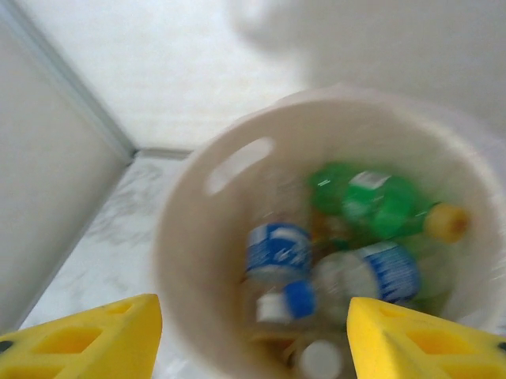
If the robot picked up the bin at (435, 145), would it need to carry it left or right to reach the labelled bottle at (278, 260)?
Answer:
left
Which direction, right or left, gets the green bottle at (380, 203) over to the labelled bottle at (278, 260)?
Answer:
left
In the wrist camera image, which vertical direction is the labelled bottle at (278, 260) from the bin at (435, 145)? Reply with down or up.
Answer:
down
